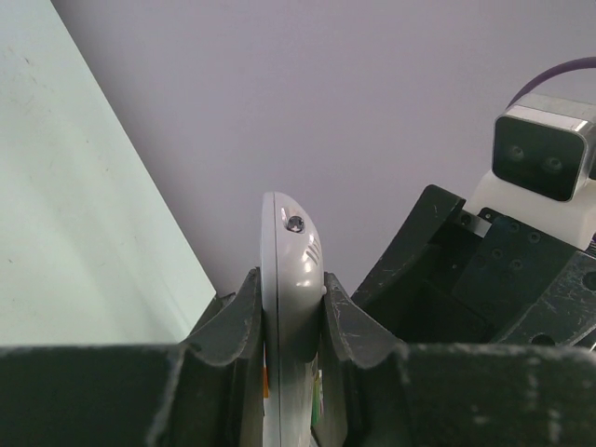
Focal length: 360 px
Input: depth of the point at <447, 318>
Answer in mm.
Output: 191 millimeters
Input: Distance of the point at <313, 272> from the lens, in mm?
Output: 107 millimeters
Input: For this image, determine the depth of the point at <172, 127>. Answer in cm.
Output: 75.2 centimeters
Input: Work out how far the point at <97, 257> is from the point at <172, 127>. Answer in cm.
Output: 38.2 centimeters
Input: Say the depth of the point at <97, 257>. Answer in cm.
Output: 45.9 centimeters
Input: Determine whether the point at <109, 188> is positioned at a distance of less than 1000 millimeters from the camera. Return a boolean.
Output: true
